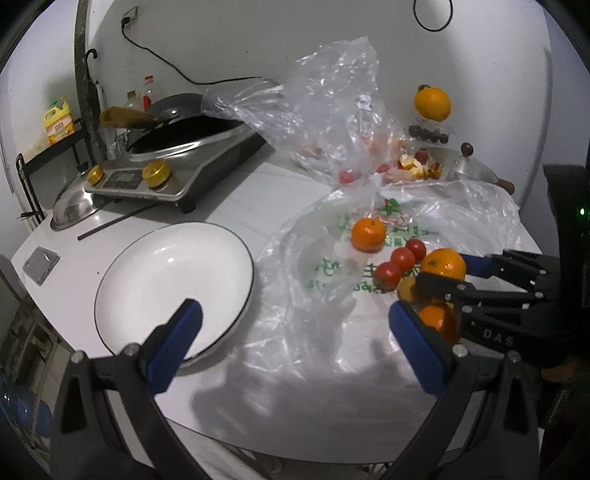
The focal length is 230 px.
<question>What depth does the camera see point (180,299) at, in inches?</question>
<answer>7.9</answer>
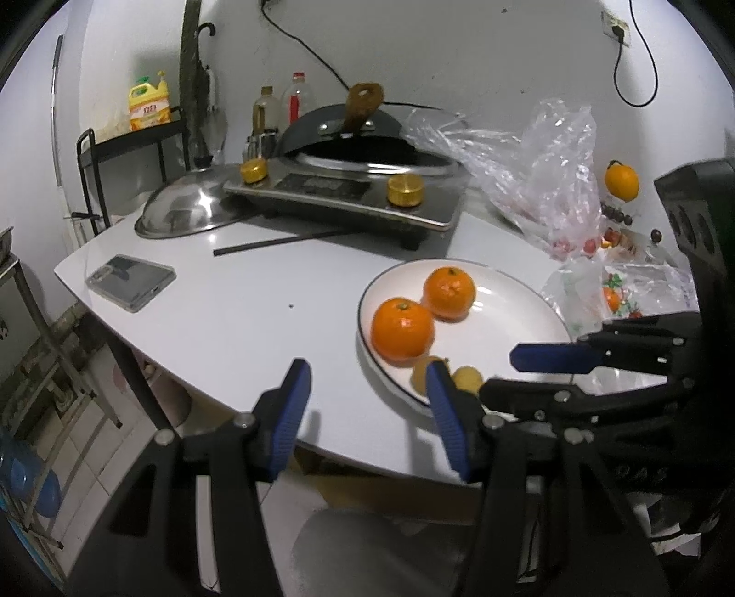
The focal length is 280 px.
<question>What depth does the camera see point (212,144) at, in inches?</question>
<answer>30.4</answer>
